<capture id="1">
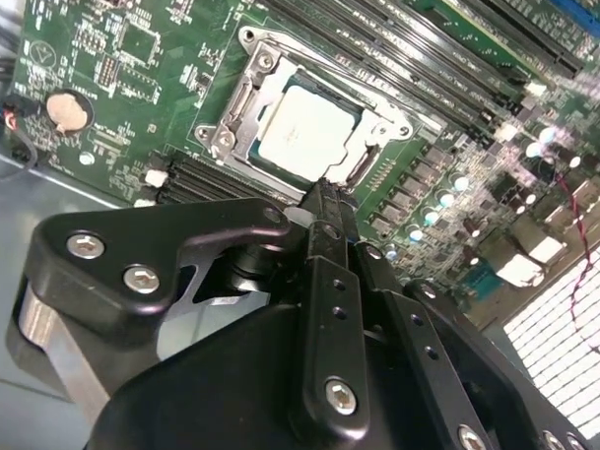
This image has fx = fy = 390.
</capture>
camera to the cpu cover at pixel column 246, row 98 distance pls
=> 0.197 metres
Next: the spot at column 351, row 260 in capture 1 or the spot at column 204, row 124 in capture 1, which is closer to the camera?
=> the spot at column 351, row 260 in capture 1
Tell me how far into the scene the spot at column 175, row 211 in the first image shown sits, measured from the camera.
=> 0.091 metres
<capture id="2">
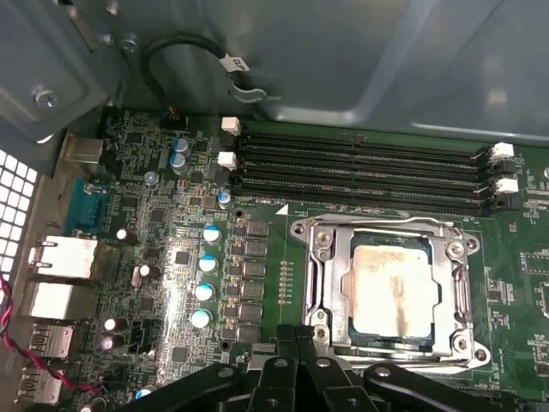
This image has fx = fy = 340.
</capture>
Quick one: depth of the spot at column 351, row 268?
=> 0.170 metres
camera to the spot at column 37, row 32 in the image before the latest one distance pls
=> 0.186 metres
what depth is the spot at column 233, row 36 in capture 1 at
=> 0.187 metres
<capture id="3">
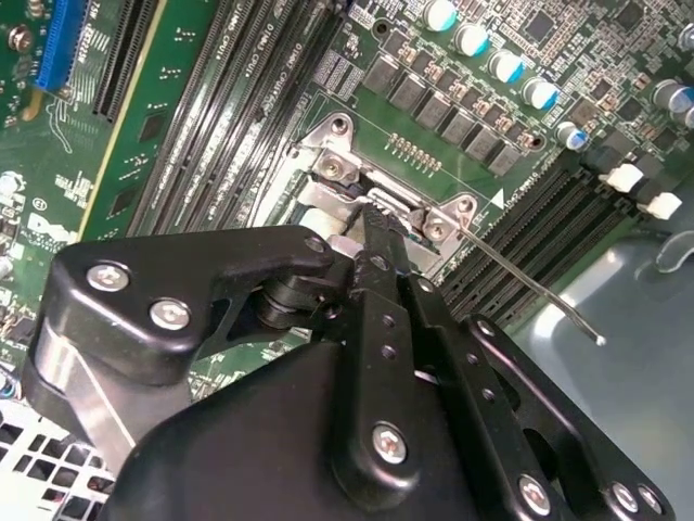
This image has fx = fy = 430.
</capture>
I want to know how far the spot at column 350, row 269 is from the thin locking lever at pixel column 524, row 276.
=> 0.091 metres
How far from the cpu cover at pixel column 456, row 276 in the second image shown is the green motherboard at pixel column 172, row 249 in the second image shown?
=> 0.146 metres
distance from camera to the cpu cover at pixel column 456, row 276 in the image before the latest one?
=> 0.173 metres
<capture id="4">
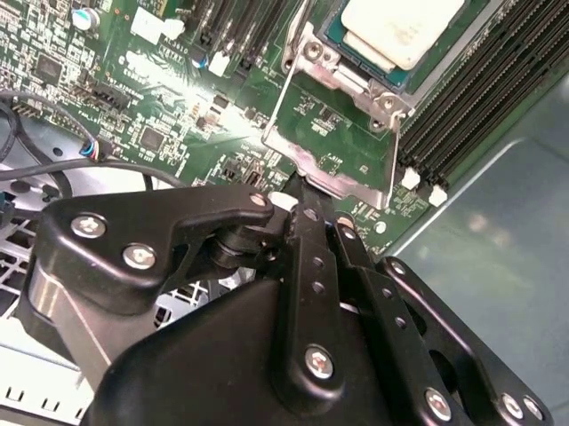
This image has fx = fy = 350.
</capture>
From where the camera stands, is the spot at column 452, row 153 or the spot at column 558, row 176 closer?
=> the spot at column 558, row 176
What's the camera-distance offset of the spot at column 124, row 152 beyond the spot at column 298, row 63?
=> 0.032 metres
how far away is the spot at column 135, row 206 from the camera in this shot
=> 0.082 metres
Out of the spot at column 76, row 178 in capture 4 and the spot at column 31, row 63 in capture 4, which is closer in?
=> the spot at column 31, row 63 in capture 4
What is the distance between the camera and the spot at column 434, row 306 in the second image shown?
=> 0.166 metres
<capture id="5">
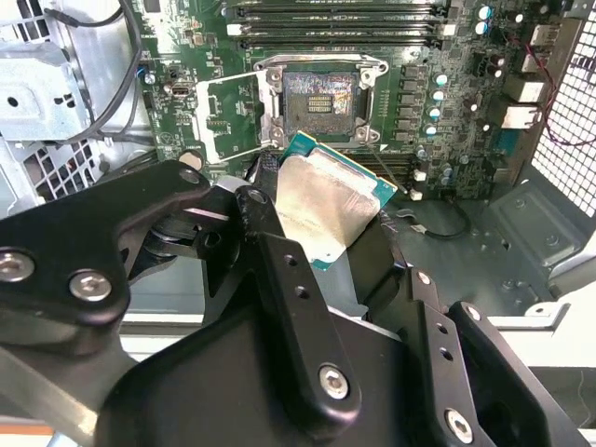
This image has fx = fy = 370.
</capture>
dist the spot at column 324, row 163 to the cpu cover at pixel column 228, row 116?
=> 0.195 metres
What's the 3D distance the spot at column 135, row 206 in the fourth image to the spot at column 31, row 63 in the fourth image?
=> 0.149 metres
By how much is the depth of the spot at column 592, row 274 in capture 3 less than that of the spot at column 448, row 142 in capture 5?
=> 0.137 metres
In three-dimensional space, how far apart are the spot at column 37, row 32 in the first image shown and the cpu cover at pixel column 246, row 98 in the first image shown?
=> 0.104 metres
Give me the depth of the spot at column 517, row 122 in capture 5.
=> 0.274 metres
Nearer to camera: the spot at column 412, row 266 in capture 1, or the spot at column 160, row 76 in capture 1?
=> the spot at column 160, row 76 in capture 1
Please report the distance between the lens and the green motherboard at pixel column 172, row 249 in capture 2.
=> 0.175 metres
